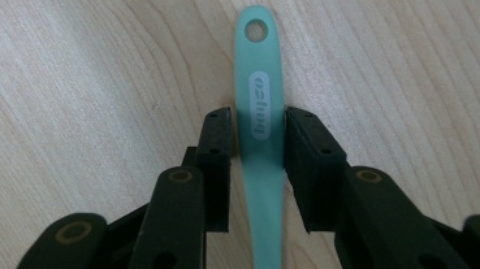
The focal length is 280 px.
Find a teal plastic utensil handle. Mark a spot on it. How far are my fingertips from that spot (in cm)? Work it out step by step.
Where the fingertips would meet: pixel (257, 129), depth ≈ 11.2 cm
Teal plastic utensil handle: pixel (258, 55), depth ≈ 10.1 cm
Ahead = object depth − fingertip depth = 10.1 − 11.2 = -1.1 cm
Right of the fingertips ≈ -0.1 cm
Down from the fingertips ≈ -2.7 cm
Straight-line distance = √(ahead² + right² + down²) = √((-1.1)² + (-0.1)² + (-2.7)²) = 2.9 cm
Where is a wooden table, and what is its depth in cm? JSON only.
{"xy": [77, 55], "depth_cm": 10.6}
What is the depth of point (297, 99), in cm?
10.8
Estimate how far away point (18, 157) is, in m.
0.11
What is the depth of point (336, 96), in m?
0.11
